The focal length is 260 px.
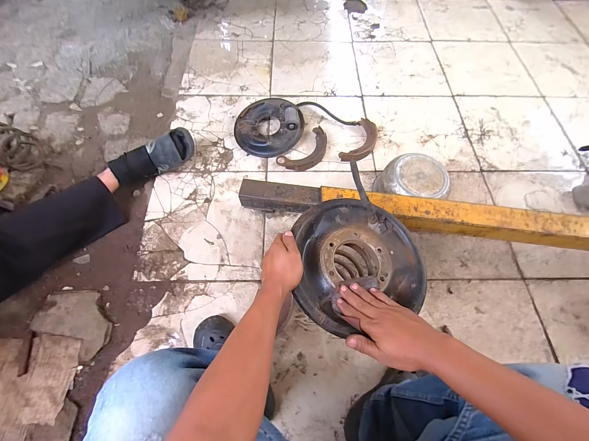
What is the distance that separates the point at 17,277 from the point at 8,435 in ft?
1.27

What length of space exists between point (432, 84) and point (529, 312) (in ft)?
3.18

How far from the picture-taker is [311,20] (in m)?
1.34

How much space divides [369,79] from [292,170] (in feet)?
2.02

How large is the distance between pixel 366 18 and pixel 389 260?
1.44m

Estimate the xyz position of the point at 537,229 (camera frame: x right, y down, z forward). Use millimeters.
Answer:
(643, 24, 677)

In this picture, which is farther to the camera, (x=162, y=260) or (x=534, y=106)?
(x=534, y=106)

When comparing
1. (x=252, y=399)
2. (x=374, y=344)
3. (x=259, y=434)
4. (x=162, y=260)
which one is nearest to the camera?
(x=252, y=399)

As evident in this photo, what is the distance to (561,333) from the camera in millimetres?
723

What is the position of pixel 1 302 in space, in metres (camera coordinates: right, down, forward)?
(-0.838, 0.236, 0.733)

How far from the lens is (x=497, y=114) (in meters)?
1.07

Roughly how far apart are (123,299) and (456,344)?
0.83m

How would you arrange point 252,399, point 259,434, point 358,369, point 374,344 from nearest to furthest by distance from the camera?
point 252,399 → point 259,434 → point 374,344 → point 358,369

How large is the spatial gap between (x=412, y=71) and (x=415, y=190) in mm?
744

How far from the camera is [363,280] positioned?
1.567 feet

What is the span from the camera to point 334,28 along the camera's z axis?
1.31 meters

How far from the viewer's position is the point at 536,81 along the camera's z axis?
1.15 metres

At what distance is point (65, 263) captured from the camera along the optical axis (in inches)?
31.34

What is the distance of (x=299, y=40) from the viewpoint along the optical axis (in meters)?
1.27

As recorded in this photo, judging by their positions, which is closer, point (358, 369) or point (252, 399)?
point (252, 399)

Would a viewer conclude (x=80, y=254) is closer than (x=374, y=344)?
No

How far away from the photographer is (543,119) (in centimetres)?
107.4

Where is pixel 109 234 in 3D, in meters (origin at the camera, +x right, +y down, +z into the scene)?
(-0.606, 0.046, 0.839)
